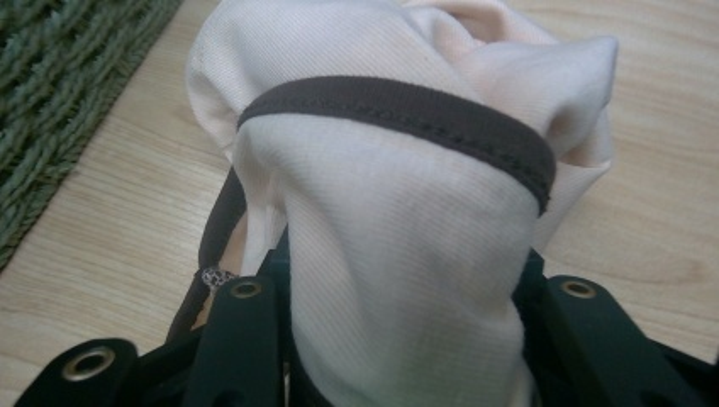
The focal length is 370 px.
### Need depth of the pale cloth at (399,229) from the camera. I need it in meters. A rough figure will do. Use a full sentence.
The distance between the lens and the pale cloth at (399,229) is 0.06 meters.

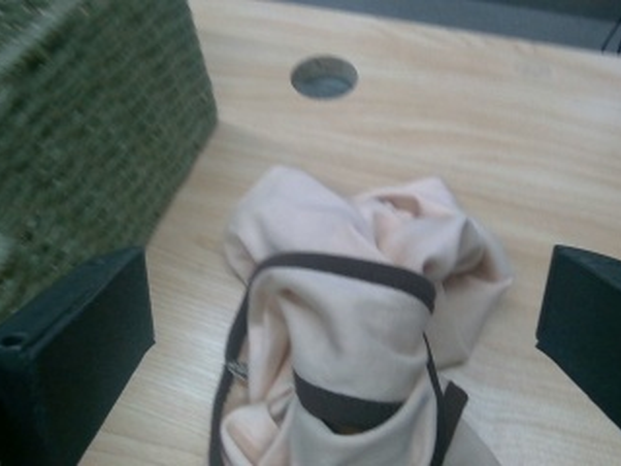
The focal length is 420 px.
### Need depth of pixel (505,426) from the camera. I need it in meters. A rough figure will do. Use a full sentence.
The distance between the lens and pixel (505,426) is 0.19 meters.

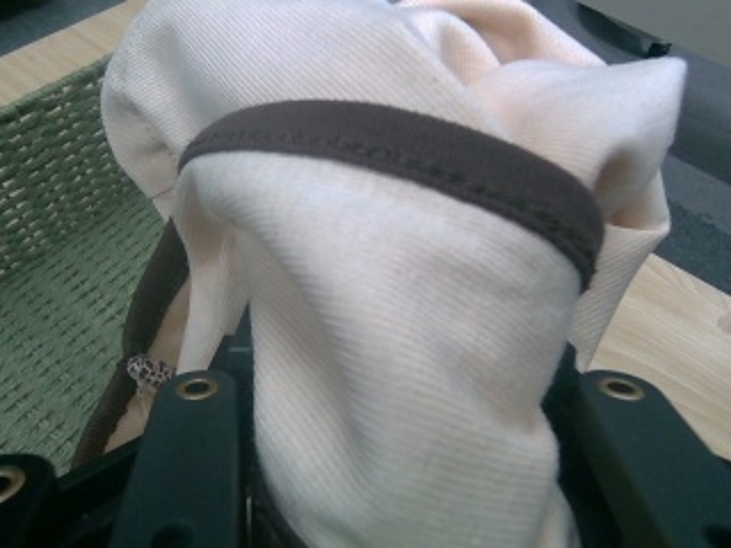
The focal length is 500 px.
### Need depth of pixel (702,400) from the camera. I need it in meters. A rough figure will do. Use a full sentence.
The distance between the lens and pixel (702,400) is 0.38 meters.

